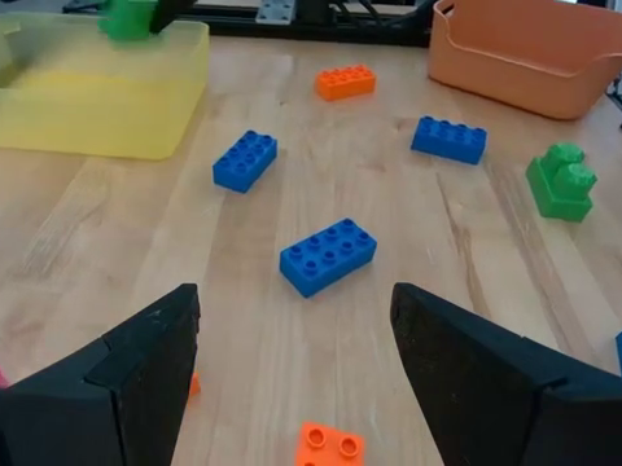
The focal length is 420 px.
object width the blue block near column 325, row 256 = 4 centimeters
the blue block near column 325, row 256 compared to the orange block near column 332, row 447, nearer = the orange block
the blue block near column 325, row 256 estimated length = 7 centimeters
